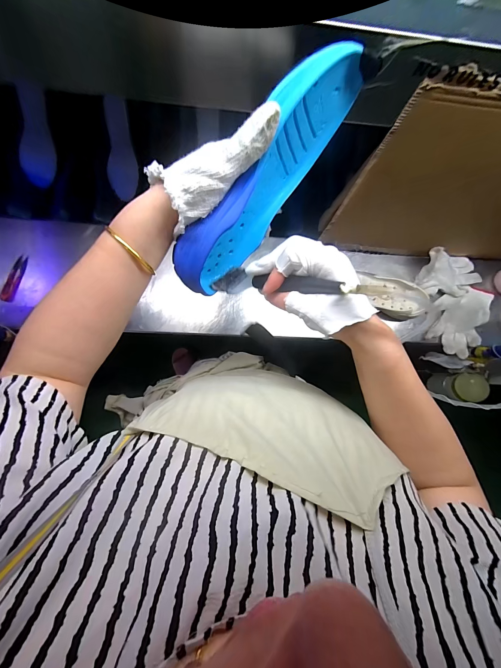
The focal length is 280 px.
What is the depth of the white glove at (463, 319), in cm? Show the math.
Endpoints: (469, 287), (447, 354)
Actual size ≈ 16.7 cm
Size in pixels = √((469 − 447)² + (354 − 287)²) = 71 px
Distance from the camera = focal length × actual size ÷ size in pixels = 280 × 16.7 ÷ 71 = 65.9 cm
